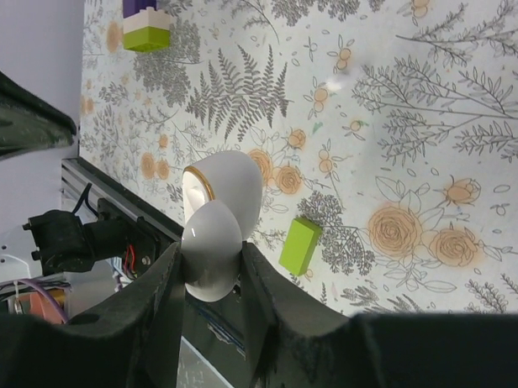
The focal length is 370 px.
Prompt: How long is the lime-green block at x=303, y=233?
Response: I'd put the lime-green block at x=303, y=233 at 5.2 centimetres.

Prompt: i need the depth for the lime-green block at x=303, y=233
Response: That's 32.8 centimetres.

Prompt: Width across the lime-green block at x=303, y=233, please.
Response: About 2.7 centimetres.

